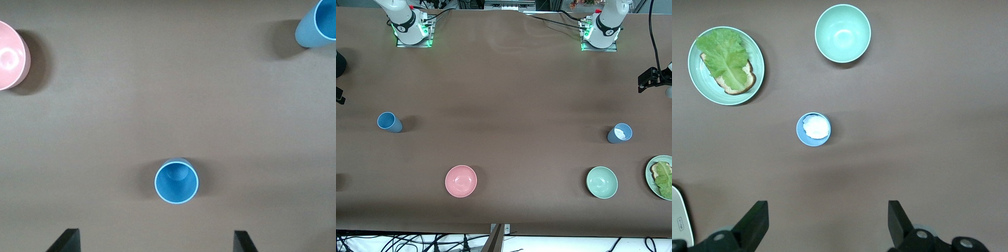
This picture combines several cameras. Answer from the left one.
**Estimate the left/right move needed to align the gripper with the blue cup at x=176, y=180.**
Right: 1.4 cm

**What is the projected distance from the fingertips to the blue cup at x=176, y=180 along the approach direction?**
39.7 cm

